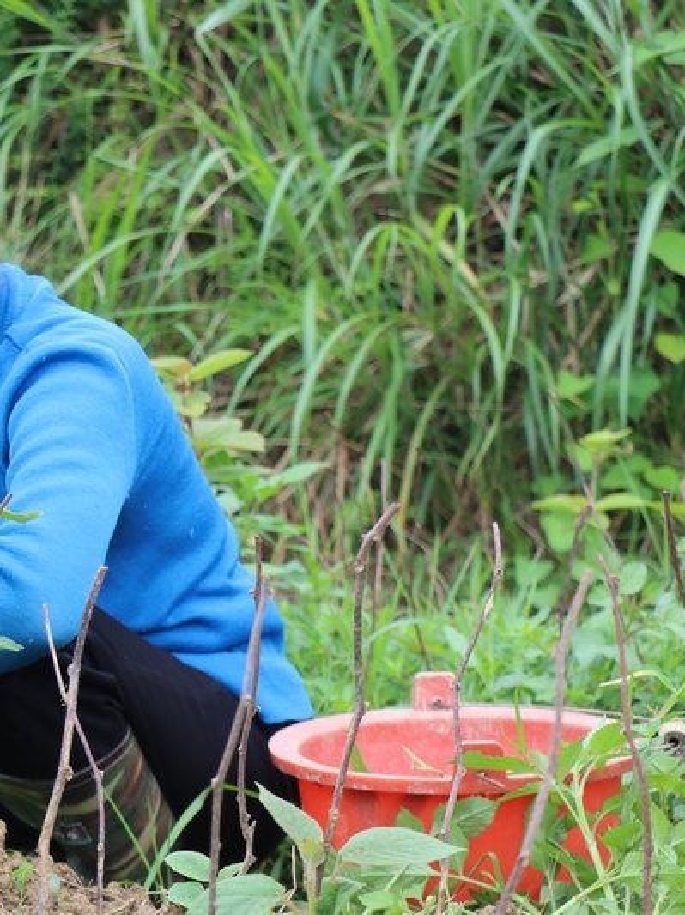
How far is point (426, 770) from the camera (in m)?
3.086
